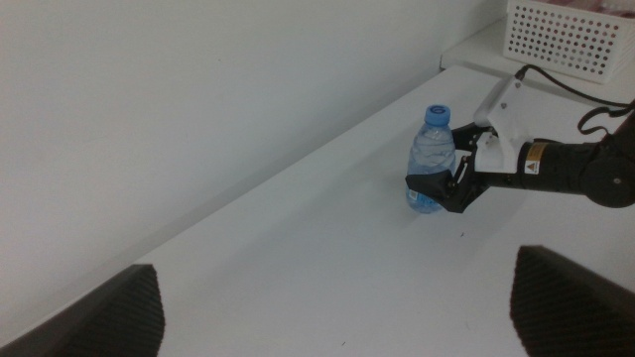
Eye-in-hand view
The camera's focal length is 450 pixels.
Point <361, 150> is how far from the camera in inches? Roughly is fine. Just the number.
31
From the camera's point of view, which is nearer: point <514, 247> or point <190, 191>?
point <514, 247>
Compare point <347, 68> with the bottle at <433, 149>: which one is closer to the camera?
bottle at <433, 149>
